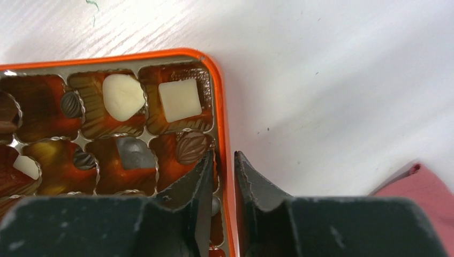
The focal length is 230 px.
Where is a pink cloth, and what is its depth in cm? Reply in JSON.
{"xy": [421, 187], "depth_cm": 19.4}
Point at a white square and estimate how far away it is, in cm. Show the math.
Position in the image: (179, 93)
Edge pixels: (176, 81), (183, 118)
Apparent size = √((183 - 176)² + (118 - 81)²) = 38 px
Real size ≈ 2.6 cm
Depth = focal length × real size / apparent size = 230 × 2.6 / 38 = 15.7 cm
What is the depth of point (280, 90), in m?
0.182
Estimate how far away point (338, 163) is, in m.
0.199
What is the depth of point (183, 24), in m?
0.171
